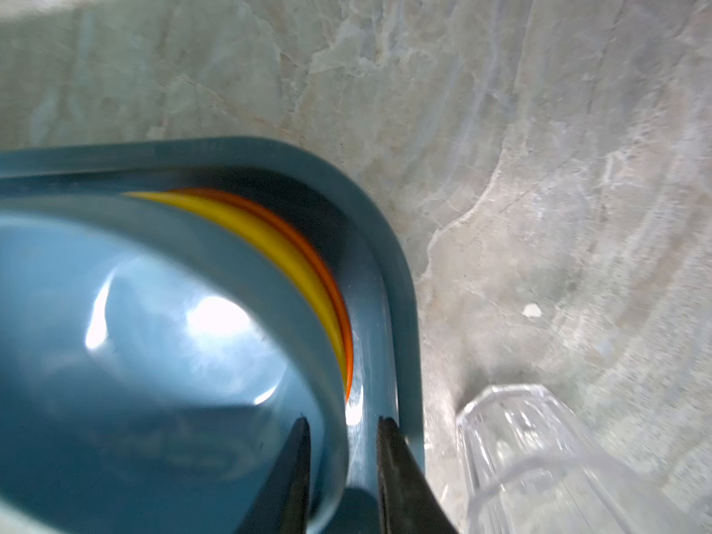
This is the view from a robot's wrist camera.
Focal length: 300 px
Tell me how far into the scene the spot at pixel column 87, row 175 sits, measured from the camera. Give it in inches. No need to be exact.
3 inches
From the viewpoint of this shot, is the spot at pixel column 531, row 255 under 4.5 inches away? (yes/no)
no
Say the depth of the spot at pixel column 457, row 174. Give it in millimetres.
145 millimetres
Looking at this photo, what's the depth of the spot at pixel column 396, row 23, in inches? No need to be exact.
5 inches
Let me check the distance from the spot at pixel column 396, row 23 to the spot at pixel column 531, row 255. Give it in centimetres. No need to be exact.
12 centimetres
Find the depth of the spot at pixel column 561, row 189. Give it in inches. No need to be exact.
6 inches
